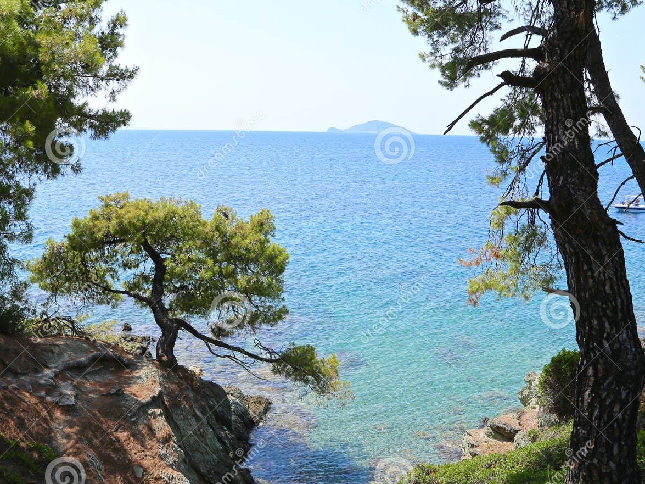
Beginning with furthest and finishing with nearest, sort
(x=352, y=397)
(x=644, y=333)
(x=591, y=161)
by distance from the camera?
(x=644, y=333) → (x=352, y=397) → (x=591, y=161)

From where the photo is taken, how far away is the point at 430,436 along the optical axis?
17.7 m

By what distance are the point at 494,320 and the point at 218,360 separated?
1369 centimetres

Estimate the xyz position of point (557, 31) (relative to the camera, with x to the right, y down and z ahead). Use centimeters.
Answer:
(234, -209, 577)

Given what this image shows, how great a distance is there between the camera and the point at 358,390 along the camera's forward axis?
2083 centimetres

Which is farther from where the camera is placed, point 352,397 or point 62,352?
point 352,397

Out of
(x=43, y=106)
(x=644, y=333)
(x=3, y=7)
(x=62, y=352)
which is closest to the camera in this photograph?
(x=3, y=7)

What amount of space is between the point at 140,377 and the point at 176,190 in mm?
54948

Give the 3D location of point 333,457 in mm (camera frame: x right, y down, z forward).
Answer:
(309, 6141, 16409)

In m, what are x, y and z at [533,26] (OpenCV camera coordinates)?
(2.56, -2.62, 7.05)

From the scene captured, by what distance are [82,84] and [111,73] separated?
820 millimetres

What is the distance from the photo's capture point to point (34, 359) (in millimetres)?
12448

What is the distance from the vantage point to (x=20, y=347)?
12643mm

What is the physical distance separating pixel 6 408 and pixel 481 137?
10.7 m

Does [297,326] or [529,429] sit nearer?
[529,429]

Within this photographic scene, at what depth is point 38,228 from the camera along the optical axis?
37.0 meters

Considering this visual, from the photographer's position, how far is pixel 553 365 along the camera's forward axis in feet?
39.7

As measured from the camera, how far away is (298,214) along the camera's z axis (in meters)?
53.5

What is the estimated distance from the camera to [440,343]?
2514 cm

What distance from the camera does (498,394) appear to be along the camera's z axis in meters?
20.6

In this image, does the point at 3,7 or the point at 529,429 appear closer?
the point at 3,7

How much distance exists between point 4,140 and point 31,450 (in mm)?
5171

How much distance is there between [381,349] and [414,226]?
2771 centimetres
